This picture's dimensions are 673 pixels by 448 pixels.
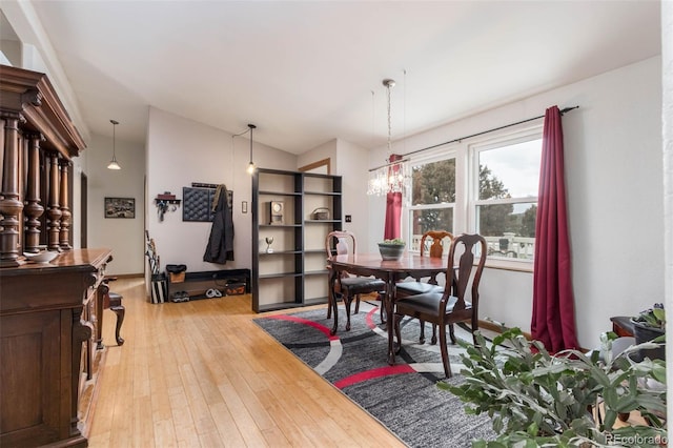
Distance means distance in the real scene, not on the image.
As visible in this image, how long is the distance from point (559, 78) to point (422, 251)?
2.01 m

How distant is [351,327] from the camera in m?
3.47

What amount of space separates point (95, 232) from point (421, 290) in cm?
704

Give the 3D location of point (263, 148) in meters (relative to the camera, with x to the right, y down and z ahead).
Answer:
(-1.35, -1.39, 5.96)

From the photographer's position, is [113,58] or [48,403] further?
[113,58]

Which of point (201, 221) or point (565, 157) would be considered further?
point (201, 221)

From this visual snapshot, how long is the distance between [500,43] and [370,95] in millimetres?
1410

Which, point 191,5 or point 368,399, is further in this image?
point 191,5

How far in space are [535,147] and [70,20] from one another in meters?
4.58

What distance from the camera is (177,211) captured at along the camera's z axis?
17.1 feet

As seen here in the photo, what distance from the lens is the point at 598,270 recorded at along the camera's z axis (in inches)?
103

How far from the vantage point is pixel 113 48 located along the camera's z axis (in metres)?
3.37

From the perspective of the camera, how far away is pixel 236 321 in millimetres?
3801

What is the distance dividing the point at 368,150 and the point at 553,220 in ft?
9.96

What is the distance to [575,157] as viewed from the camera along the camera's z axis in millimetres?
2750

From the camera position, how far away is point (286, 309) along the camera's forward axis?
14.1 ft

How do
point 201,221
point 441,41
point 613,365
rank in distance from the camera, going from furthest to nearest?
point 201,221
point 441,41
point 613,365

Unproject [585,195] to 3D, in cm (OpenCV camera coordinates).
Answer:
(208, -24, 269)

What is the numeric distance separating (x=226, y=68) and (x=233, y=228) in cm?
287

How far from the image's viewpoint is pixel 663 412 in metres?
0.50

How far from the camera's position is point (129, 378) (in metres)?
2.38

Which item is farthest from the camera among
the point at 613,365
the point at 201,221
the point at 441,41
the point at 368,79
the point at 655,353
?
the point at 201,221

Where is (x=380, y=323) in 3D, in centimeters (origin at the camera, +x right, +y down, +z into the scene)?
(49, 112, 362)
